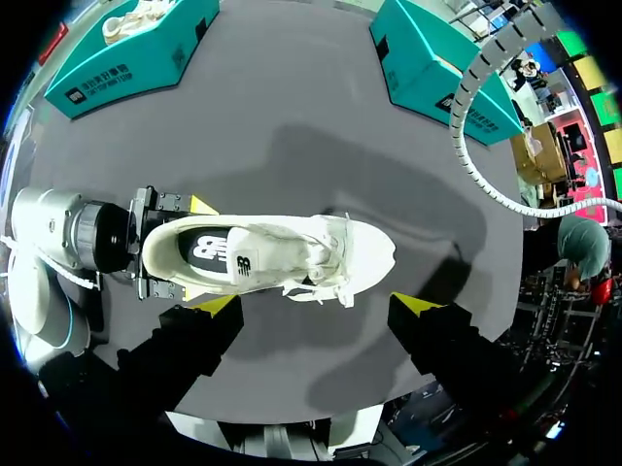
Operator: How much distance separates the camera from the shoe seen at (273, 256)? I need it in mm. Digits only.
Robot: 190
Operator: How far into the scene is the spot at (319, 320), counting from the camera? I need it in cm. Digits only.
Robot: 27.6
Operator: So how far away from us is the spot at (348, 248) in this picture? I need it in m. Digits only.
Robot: 0.222
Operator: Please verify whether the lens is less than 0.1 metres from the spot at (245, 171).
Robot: No.
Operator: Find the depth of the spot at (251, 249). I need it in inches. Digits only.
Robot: 7.1
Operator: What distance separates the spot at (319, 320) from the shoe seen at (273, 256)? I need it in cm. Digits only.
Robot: 14.7
